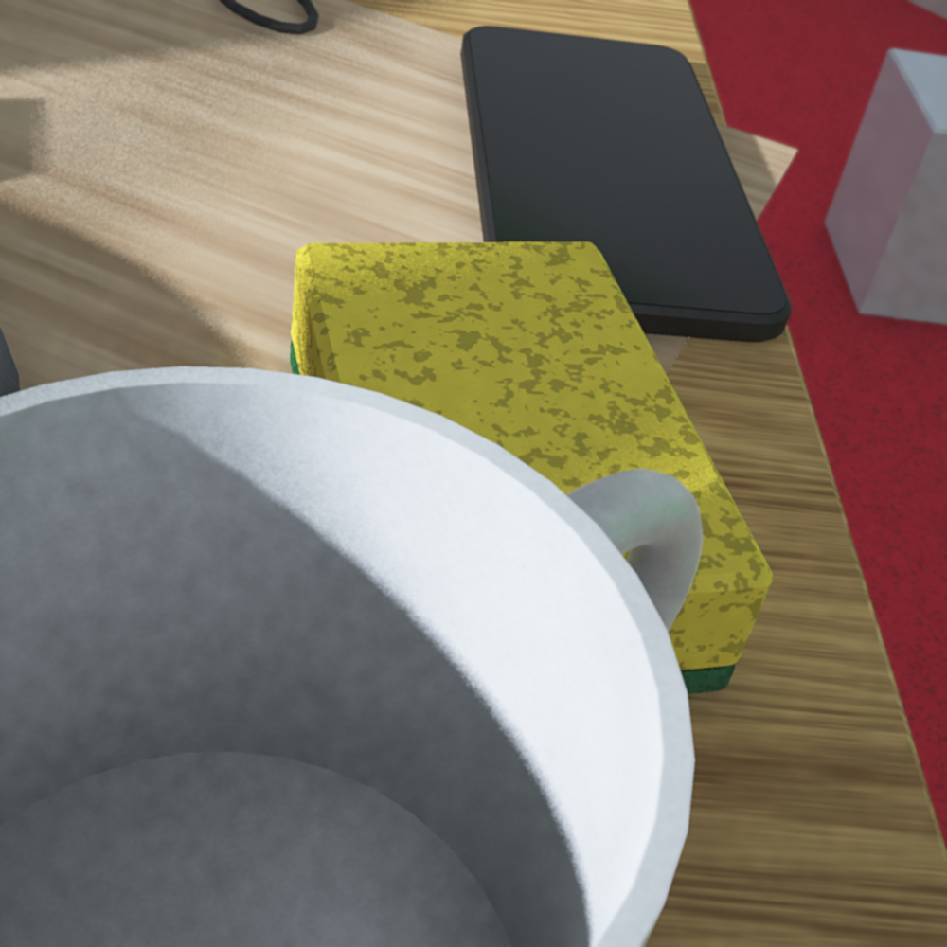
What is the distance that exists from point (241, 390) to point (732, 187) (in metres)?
0.230

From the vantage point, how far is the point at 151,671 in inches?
7.25

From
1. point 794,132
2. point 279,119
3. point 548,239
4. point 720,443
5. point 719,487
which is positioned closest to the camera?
point 719,487

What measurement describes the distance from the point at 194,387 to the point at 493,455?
0.036m

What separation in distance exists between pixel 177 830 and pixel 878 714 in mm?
122

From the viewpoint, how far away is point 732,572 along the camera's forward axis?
209mm

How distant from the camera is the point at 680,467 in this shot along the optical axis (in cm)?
22.6

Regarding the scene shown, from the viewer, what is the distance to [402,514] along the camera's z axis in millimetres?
162

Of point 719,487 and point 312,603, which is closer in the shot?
point 312,603

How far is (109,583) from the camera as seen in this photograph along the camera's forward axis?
0.169 meters

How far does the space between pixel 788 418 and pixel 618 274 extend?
0.053 metres

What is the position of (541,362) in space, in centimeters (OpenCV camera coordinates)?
(1.3, -2.1, 24.3)

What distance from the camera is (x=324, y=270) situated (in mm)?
256

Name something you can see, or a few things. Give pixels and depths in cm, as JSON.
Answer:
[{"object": "phone", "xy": [619, 176], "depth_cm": 34.6}]

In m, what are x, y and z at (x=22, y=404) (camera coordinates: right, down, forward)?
(-0.050, -0.008, 0.145)

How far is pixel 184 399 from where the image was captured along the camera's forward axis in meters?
0.153

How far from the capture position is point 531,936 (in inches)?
6.86

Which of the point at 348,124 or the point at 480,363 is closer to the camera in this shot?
the point at 480,363
